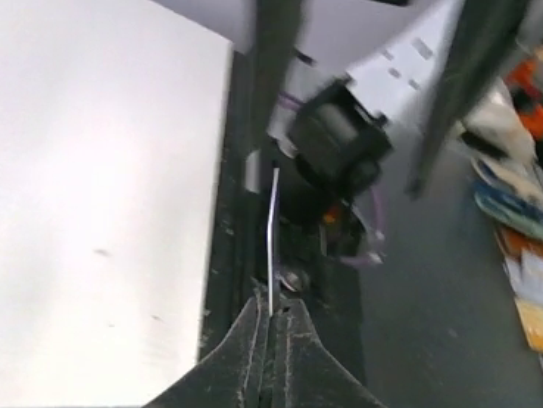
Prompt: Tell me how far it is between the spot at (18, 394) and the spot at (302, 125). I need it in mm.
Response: 296

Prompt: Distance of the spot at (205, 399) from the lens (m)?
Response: 0.080

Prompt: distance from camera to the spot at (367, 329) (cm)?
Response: 54.1

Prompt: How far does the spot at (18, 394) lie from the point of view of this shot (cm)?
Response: 35.8

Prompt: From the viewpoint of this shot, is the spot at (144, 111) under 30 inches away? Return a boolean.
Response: True

